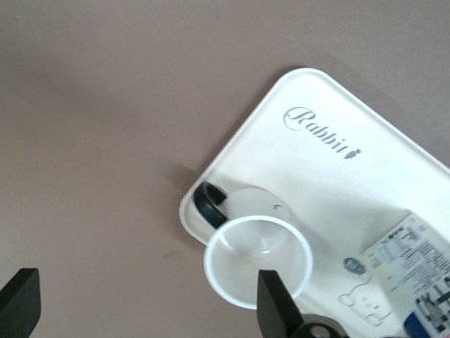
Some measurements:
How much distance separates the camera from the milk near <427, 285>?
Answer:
12.4 in.
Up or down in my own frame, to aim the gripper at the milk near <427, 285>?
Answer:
Down.
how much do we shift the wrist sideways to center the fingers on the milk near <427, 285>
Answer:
9.0 in to the right.
